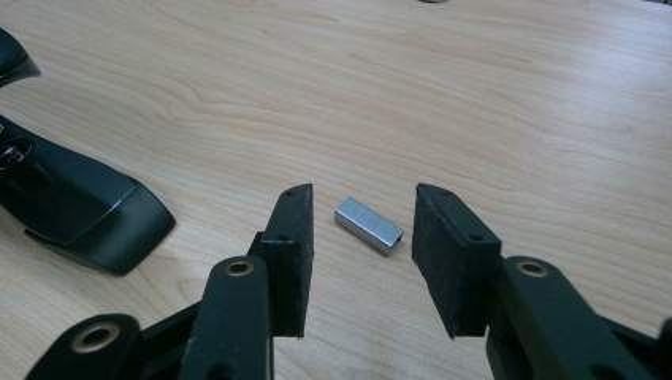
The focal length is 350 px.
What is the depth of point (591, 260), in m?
0.173
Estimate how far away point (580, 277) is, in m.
0.167
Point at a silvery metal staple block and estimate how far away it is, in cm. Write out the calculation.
Position in the image: (368, 224)
Edges: (339, 206), (396, 244)
Apparent span = sqrt((396 - 339)**2 + (244 - 206)**2) = 69 px
Real span ~ 3.5 cm
Depth = focal length * real span / apparent span = 350 * 3.5 / 69 = 17.8 cm
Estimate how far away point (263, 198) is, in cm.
19.7
